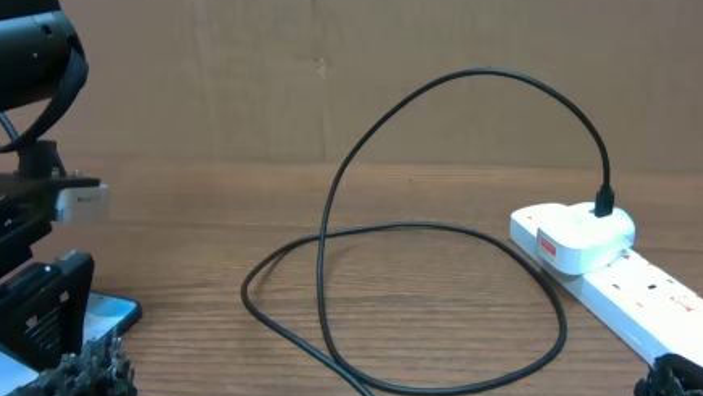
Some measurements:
Operator: Do you think the spot at pixel (67, 133) or the spot at pixel (29, 80) is closer to the camera?
1: the spot at pixel (29, 80)
2: the spot at pixel (67, 133)
Robot: 1
Operator: the camera and the spot at pixel (235, 71) more than 25 centimetres apart?
1: No
2: Yes
Robot: 2
Operator: Taking the spot at pixel (102, 366) as the closer one, how much farther is the spot at pixel (681, 301)?
1: 9 centimetres
2: 6 centimetres
3: 24 centimetres
4: 15 centimetres
Robot: 3
Operator: Based on this photo, what's the distance between the spot at pixel (681, 301) and the spot at pixel (235, 71)?
1: 51 centimetres
2: 13 centimetres
3: 26 centimetres
4: 101 centimetres
Robot: 1
Operator: Please give distance of the spot at pixel (29, 80) from the spot at pixel (559, 341).
1: 35 centimetres
2: 25 centimetres
Robot: 1
Operator: How far is the spot at pixel (559, 341) from where the picture was taken?
1: 8 centimetres
2: 16 centimetres
3: 34 centimetres
Robot: 3
